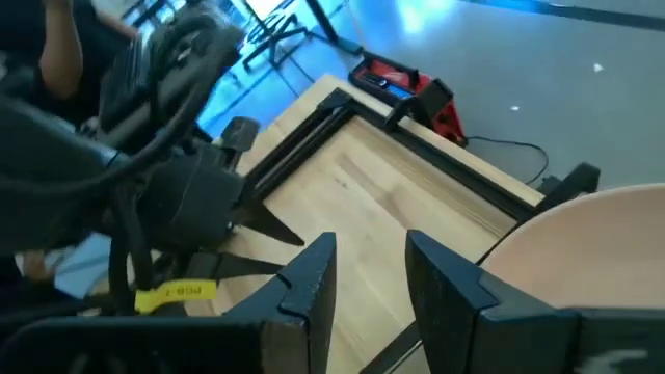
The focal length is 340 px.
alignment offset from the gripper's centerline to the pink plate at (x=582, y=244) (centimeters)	right: 12, then down: 3
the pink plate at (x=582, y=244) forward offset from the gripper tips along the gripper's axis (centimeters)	6
